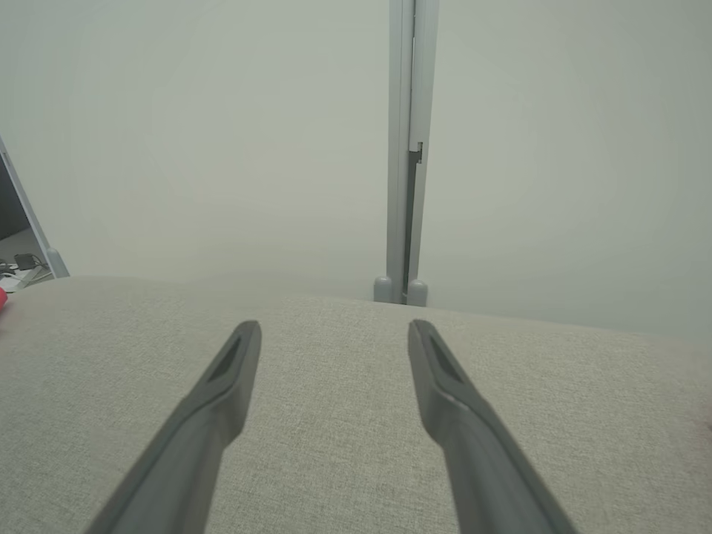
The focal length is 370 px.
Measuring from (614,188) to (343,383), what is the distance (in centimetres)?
55.3

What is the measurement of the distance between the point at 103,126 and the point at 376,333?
2.635ft

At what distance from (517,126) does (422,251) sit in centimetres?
26.1

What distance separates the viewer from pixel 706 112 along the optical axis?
53.5cm

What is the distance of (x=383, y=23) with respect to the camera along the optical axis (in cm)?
59.0

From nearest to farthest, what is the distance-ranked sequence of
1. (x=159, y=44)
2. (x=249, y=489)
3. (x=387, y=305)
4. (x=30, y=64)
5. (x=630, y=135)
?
1. (x=249, y=489)
2. (x=387, y=305)
3. (x=630, y=135)
4. (x=159, y=44)
5. (x=30, y=64)

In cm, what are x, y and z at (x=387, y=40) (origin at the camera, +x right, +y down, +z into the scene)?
(4.7, -35.1, 59.9)

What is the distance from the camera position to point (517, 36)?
55.4 centimetres

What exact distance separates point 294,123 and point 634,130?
21.05 inches

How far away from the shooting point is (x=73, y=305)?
458 mm

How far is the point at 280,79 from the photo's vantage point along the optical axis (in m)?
0.66

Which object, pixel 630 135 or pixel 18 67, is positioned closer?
pixel 630 135

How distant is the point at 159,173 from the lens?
80.8cm

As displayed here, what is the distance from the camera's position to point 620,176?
1.961ft

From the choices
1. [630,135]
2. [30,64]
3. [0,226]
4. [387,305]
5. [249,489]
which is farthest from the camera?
[0,226]

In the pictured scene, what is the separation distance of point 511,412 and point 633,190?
0.50 metres

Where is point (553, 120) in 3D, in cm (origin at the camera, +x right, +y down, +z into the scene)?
(29.5, -21.9, 58.7)

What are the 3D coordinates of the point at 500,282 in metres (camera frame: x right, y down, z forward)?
(0.275, 0.031, 0.724)

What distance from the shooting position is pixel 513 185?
64.3 centimetres

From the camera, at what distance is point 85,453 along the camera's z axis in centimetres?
24.6

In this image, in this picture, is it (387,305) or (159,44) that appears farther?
(159,44)

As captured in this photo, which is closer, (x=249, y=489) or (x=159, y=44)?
(x=249, y=489)

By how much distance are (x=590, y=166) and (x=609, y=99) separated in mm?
95
